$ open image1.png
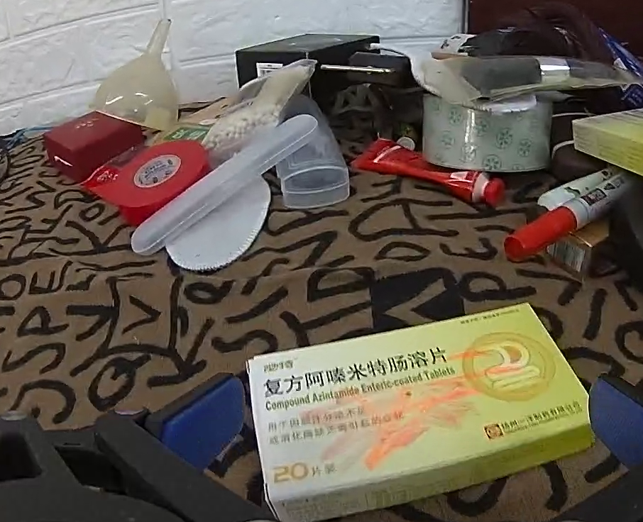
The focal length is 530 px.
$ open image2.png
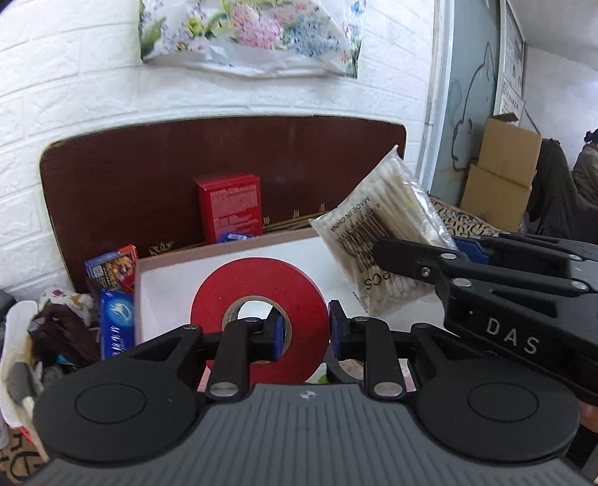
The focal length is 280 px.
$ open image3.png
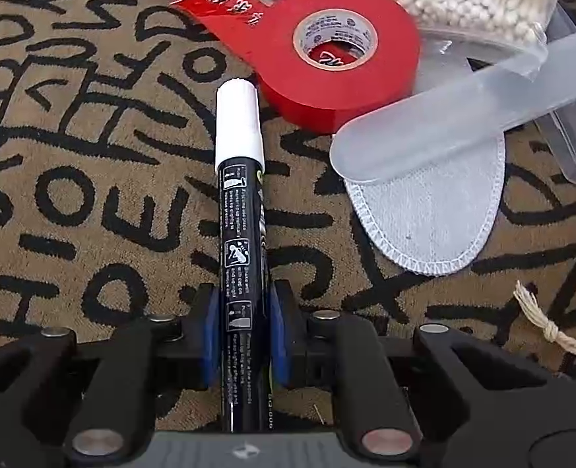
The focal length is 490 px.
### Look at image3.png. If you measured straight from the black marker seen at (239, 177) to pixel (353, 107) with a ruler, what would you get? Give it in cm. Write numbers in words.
five centimetres

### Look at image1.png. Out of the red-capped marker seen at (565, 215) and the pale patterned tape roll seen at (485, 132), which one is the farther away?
the pale patterned tape roll

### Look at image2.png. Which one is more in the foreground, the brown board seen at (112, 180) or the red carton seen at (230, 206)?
the brown board

